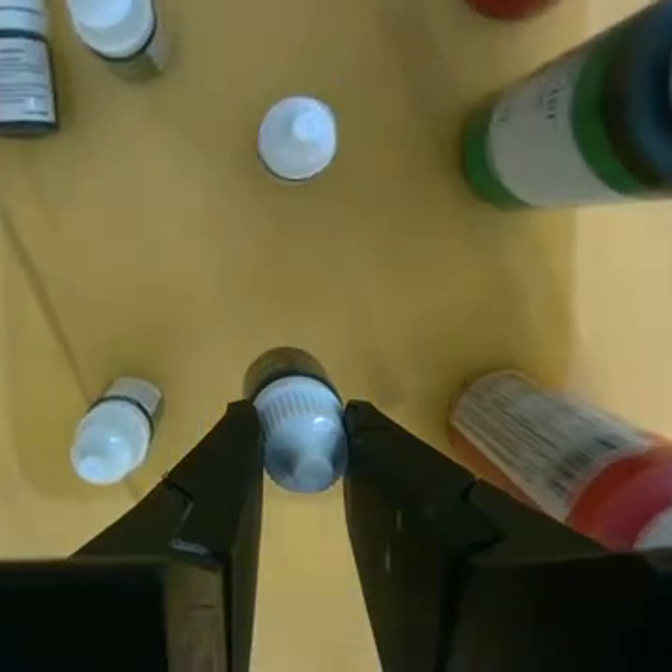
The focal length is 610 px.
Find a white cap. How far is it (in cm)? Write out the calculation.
Location: (297, 133)
Endpoints: (298, 98), (298, 180)
Span in the image = 180 - 98 = 82 px
True span ≈ 1.7 cm
Distance = focal length · true span / span in the image = 610 · 1.7 / 82 = 12.6 cm
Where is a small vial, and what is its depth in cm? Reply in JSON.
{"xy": [139, 58], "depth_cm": 14.9}
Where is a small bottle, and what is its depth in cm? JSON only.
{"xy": [15, 73], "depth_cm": 14.9}
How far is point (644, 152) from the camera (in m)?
0.098
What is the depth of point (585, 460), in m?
0.118
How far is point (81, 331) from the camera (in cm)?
17.9
